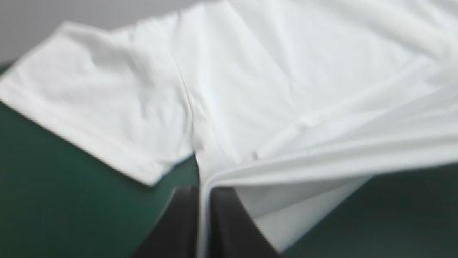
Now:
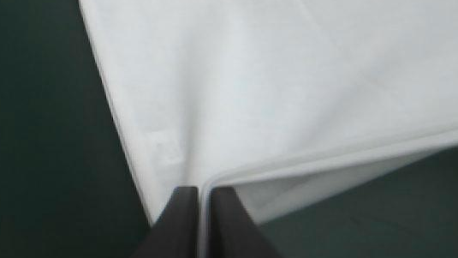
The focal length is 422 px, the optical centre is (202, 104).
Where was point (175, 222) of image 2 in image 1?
on the gripper
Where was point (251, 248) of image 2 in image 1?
on the gripper
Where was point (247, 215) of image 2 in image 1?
on the gripper
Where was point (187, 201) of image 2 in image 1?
on the gripper
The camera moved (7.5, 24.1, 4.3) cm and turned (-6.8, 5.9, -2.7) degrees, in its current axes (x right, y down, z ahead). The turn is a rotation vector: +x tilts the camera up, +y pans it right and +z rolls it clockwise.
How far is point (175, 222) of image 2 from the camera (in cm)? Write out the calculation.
In image 1: it moves with the camera, so can't triangulate
Depth by eye: about 9.3 cm
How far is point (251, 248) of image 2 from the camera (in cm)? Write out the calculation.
In image 1: it moves with the camera, so can't triangulate
Depth by eye: about 8.4 cm
